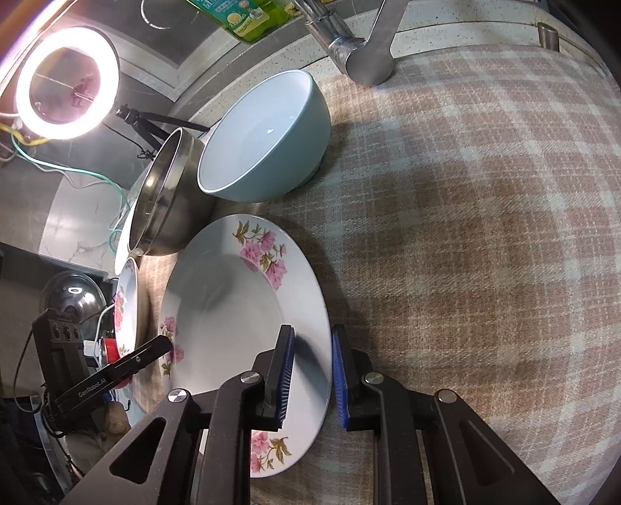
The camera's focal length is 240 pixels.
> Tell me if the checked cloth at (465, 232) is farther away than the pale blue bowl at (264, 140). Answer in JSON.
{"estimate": false}
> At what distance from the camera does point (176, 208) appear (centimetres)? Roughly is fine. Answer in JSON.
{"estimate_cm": 18}
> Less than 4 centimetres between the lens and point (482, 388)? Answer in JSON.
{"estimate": false}
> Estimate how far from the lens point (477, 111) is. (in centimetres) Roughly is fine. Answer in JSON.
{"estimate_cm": 11}
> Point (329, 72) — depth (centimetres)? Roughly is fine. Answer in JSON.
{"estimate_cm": 25}
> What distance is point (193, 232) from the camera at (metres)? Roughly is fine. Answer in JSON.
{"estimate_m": 0.21}
